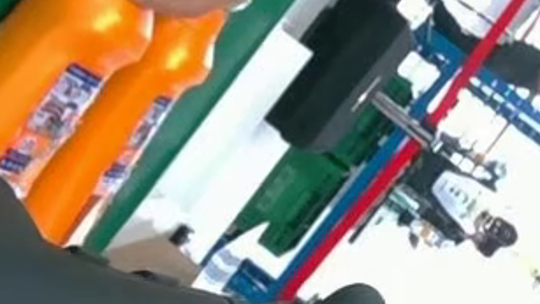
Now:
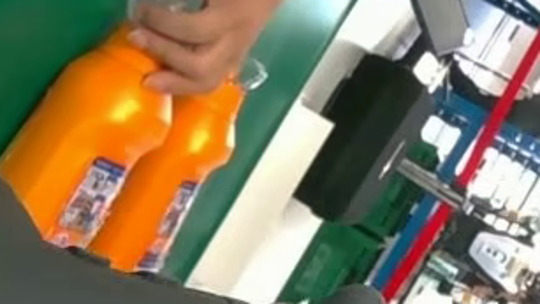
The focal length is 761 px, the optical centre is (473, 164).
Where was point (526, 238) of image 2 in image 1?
[490, 182]
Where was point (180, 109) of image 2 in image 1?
[161, 25]
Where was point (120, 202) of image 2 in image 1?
[92, 112]
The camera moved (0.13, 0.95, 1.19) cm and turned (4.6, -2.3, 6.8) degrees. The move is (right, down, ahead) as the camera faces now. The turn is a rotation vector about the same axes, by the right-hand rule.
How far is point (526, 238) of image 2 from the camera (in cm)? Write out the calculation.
Match in image 1: (490, 182)
Lens distortion: small
Without the rotation = (490, 182) rotated by (-4.6, 2.3, -6.8) degrees = (526, 239)
Shift in y = 239 − 238 = 1 px, too small to triangulate
Depth ≈ 469.2 cm
